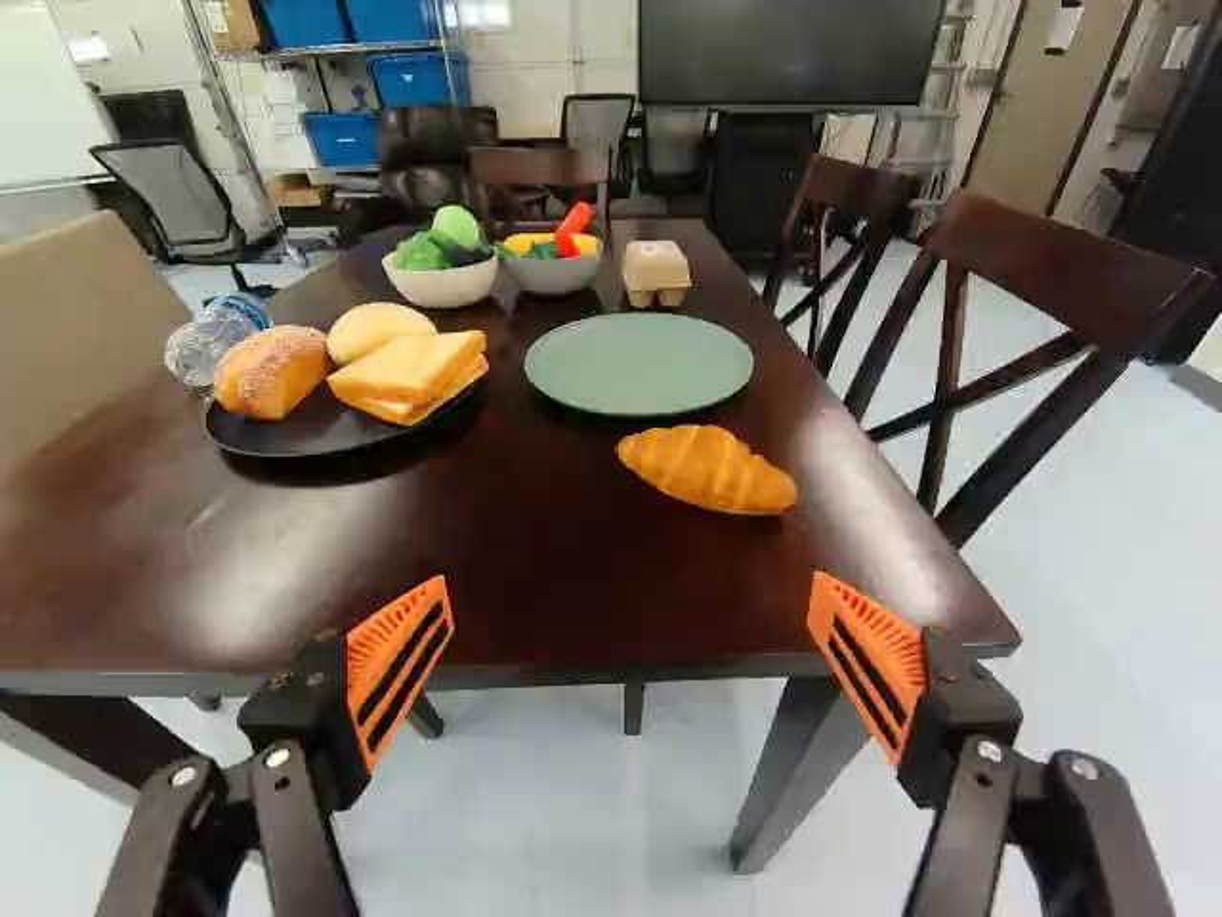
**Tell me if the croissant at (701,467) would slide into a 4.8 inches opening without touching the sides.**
yes

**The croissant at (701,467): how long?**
~5.4 inches

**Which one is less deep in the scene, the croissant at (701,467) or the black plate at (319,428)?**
the croissant

